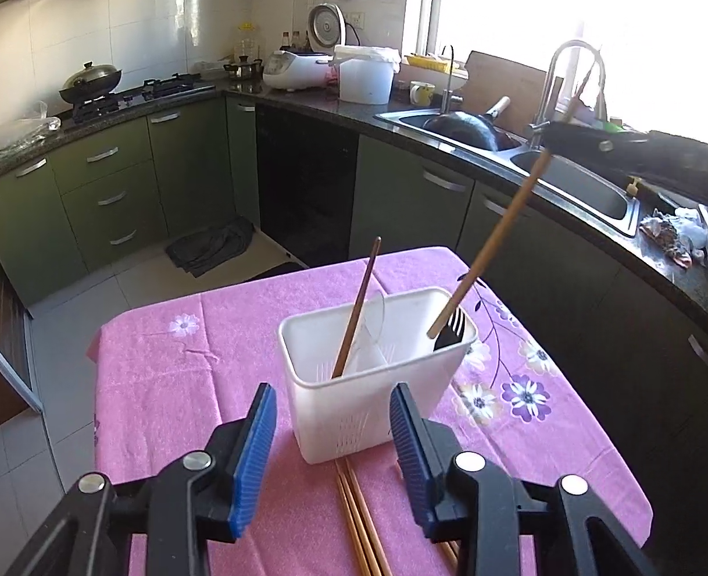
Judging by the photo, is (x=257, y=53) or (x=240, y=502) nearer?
(x=240, y=502)

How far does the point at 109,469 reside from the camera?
27.5 cm

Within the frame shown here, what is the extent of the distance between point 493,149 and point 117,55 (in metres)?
1.905

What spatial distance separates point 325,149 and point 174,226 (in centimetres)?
98.5

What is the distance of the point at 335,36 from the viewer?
1.283 m

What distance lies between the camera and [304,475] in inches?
12.34

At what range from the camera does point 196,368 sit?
39.2 centimetres

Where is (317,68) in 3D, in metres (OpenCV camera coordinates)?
(-0.134, -0.899, 1.264)

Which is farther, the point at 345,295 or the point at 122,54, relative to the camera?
the point at 122,54

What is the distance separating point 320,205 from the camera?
132.5 cm

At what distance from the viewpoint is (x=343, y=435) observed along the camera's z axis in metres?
0.289

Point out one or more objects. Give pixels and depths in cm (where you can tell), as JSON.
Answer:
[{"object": "white utensil holder", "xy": [371, 373], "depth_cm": 22.8}, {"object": "dark chopstick", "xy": [357, 309], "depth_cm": 27.5}, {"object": "sink", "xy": [574, 181], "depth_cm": 95.7}, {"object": "black fork", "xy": [452, 328]}, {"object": "pink tablecloth", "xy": [196, 368], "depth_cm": 39.4}, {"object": "wok", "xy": [469, 130], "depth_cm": 96.3}]

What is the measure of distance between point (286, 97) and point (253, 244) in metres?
0.829

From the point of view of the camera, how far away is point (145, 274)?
157.0cm

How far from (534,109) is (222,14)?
1.832 m

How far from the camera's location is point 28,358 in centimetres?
103.4

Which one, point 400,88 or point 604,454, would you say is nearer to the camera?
point 604,454

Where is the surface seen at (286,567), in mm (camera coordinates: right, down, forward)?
(-55, 245, 240)
